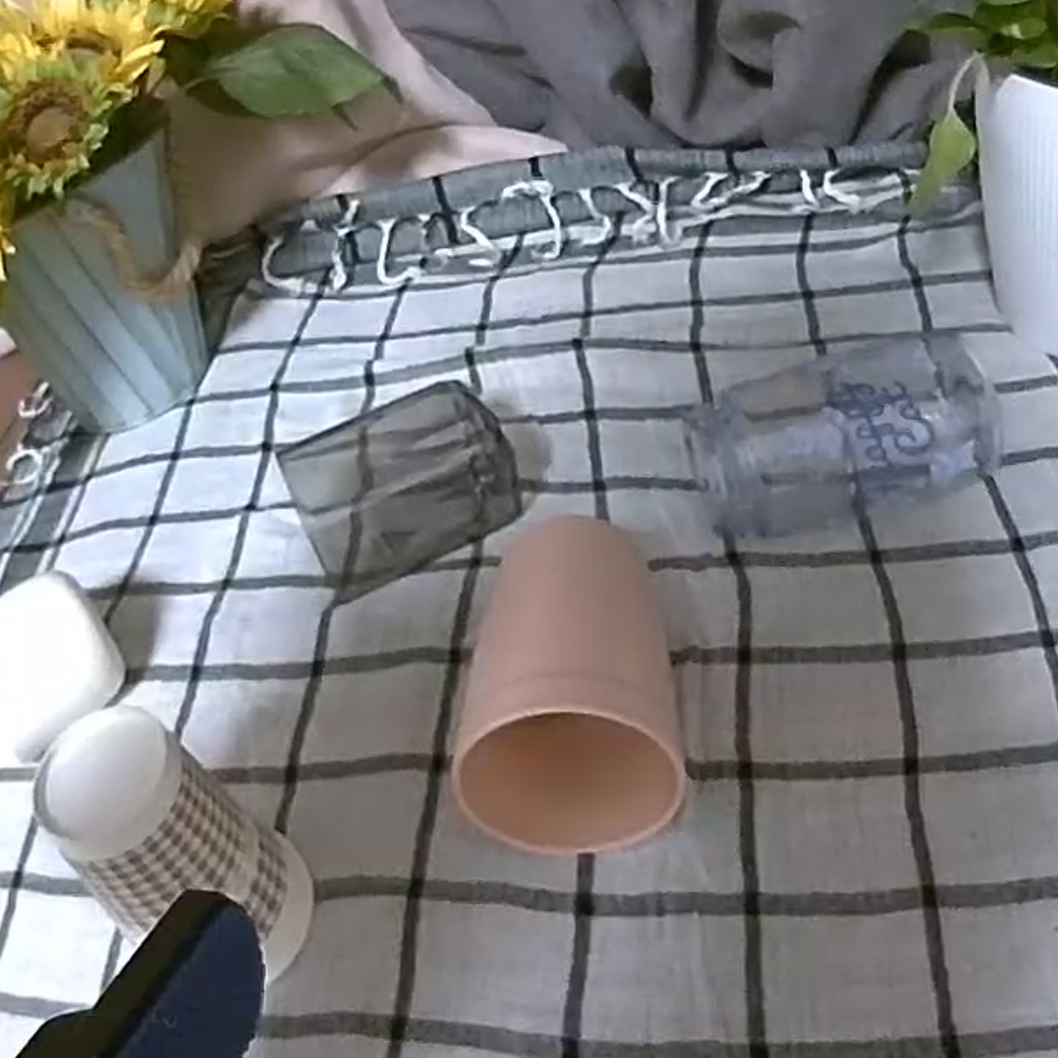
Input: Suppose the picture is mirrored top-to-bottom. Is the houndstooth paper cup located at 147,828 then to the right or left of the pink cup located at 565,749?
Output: Left
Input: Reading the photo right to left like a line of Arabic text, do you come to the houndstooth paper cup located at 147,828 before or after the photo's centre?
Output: After
